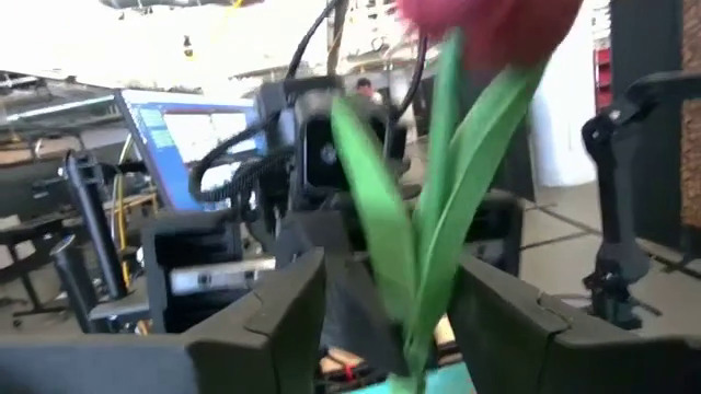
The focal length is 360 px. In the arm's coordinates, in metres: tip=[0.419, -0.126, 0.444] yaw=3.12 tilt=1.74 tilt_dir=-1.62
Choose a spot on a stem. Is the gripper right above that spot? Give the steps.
Stem: pixel (422, 317)
Spot straight below the gripper: (391, 289)
Error right in the picture ~ 0.007 m
Error up in the picture ~ -0.010 m
Picture right, in the arm's axes = (cos(yaw), sin(yaw)) = (cos(3.12), sin(3.12)) = (-1.000, 0.022)
Picture up, in the arm's axes = (-sin(yaw), cos(yaw)) = (-0.022, -1.000)
Move = error right * picture right + error up * picture up = 0.007 * (-1.000, 0.022) + (-0.010) * (-0.022, -1.000) = (-0.007, 0.010) m
Target = tip + move = (0.419, -0.126) + (-0.007, 0.010) = (0.412, -0.116) m
Length of the move = sqrt((-0.007)**2 + 0.010**2) = 0.012 m
Lined up (within 0.02 m)? 0.012 < 0.02, so yes
